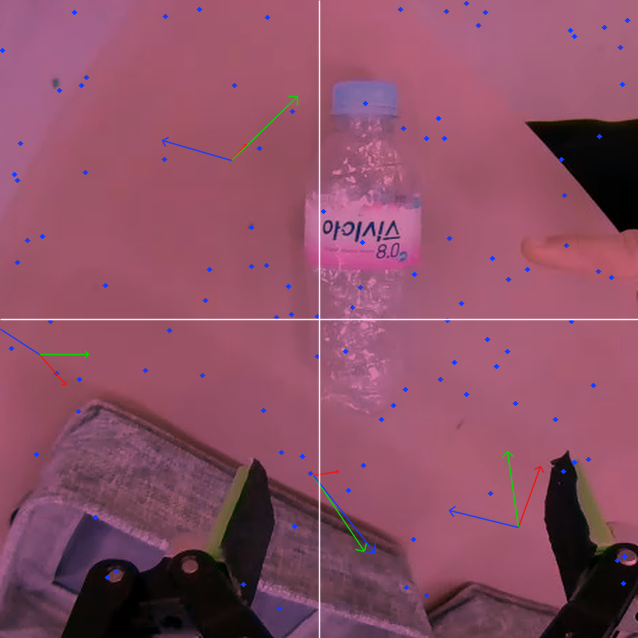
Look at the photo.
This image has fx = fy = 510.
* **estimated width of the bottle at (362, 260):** 5.7 cm.
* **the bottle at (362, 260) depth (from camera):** 23.4 cm.
